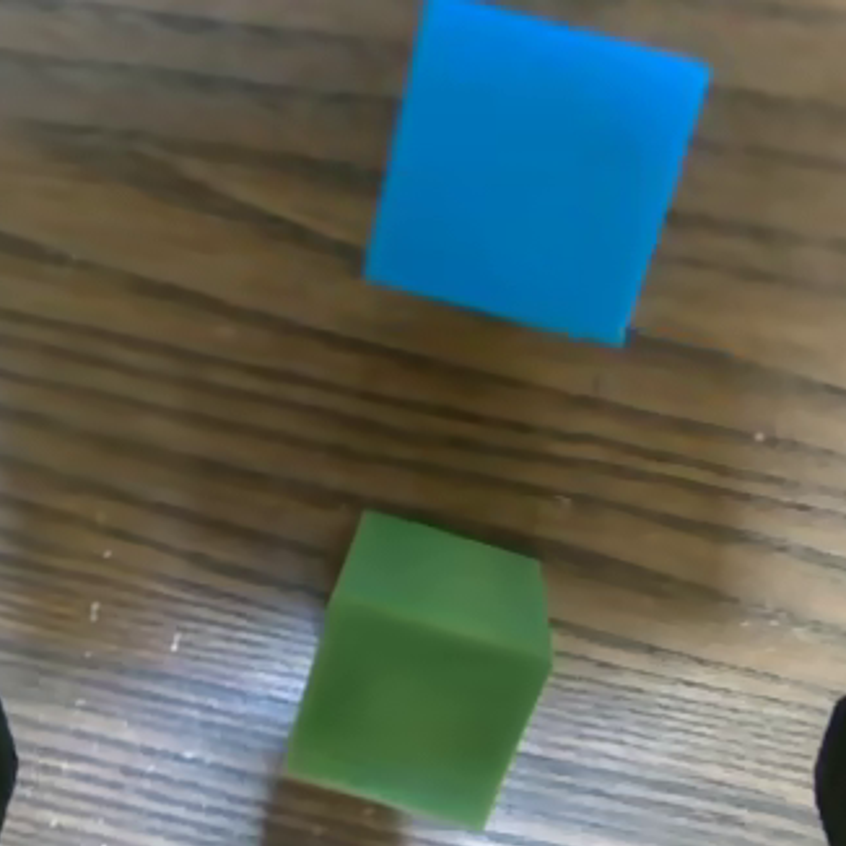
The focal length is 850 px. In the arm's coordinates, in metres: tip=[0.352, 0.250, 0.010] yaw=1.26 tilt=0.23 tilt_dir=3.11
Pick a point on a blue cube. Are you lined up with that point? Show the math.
Blue cube: pixel (535, 169)
Where the gripper would land: (411, 736)
Error right in the picture ≈ 0.010 m
Error up in the picture ≈ 0.062 m
Picture right, in the arm's axes = (cos(yaw), sin(yaw)) = (cos(1.26), sin(1.26)) = (0.306, 0.952)
Picture up, in the arm's axes = (-sin(yaw), cos(yaw)) = (-0.952, 0.306)
Move = error right × picture right + error up × picture up = 0.010 × (0.306, 0.952) + 0.062 × (-0.952, 0.306) = (-0.056, 0.028) m
Target = tip + move = (0.352, 0.250) + (-0.056, 0.028) = (0.296, 0.278) m
Distance to move = √((-0.056)² + 0.028²) = 0.063 m
Lined up (within 0.02 m)? 0.063 ≥ 0.02, so no
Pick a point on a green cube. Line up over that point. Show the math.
Green cube: pixel (424, 668)
Where the gripper would land: (411, 736)
Error right in the picture ≈ 0.002 m
Error up in the picture ≈ 0.011 m
Picture right, in the arm's axes = (cos(yaw), sin(yaw)) = (cos(1.26), sin(1.26)) = (0.306, 0.952)
Picture up, in the arm's axes = (-sin(yaw), cos(yaw)) = (-0.952, 0.306)
Move = error right × picture right + error up × picture up = 0.002 × (0.306, 0.952) + 0.011 × (-0.952, 0.306) = (-0.010, 0.005) m
Target = tip + move = (0.352, 0.250) + (-0.010, 0.005) = (0.342, 0.255) m
Distance to move = √((-0.010)² + 0.005²) = 0.011 m
Lined up before moving (within 0.02 m)? 0.011 < 0.02, so yes
